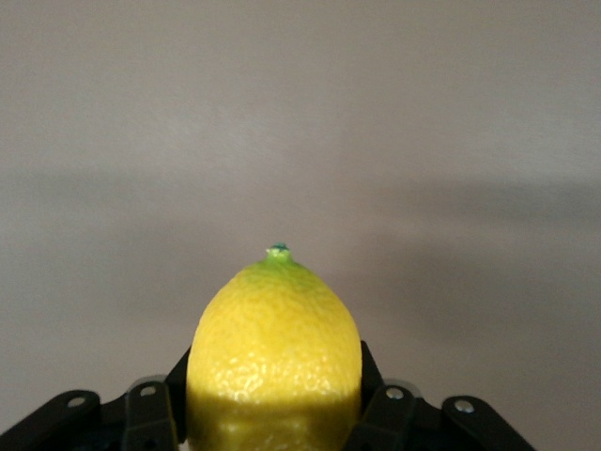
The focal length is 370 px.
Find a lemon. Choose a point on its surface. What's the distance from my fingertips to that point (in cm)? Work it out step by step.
Where the fingertips would meet: pixel (280, 367), depth ≈ 16.4 cm
Lemon: pixel (274, 382), depth ≈ 10.2 cm
Ahead = object depth - fingertip depth = 10.2 - 16.4 = -6.2 cm
Right of the fingertips ≈ 0.2 cm
Down from the fingertips ≈ -1.9 cm
Distance = √(ahead² + right² + down²) = √((-6.2)² + 0.2² + (-1.9)²) = 6.5 cm
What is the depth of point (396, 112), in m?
0.28
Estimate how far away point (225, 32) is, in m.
0.29
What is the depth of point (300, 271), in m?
0.13
